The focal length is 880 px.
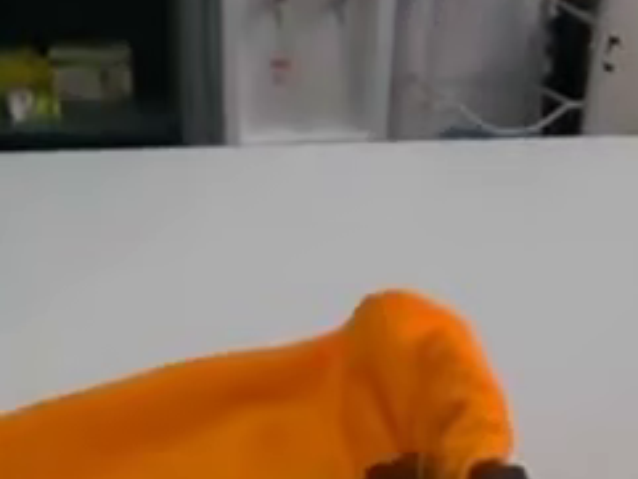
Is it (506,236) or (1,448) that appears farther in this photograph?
(506,236)

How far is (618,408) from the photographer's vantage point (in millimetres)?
342

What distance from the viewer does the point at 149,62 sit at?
1747mm

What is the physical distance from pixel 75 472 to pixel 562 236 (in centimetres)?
30.4

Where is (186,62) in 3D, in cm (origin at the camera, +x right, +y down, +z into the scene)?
(-24.5, -33.3, 169.6)

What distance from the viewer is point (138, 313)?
40.0 centimetres

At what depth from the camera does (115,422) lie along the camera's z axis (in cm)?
27.5

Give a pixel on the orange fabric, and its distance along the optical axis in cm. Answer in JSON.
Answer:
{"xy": [424, 398], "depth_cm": 25.0}

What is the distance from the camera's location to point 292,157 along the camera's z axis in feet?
1.871

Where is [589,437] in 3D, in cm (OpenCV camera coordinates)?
(10.4, 7.6, 32.4)

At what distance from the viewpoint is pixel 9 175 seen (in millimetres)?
532

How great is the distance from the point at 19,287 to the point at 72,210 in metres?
0.083

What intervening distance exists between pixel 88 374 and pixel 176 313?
55mm

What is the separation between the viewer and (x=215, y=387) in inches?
10.99

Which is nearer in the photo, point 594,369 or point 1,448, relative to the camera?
point 1,448

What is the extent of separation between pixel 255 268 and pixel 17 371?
0.414 feet

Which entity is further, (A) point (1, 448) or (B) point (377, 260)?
(B) point (377, 260)

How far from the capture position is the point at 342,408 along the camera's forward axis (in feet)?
0.878
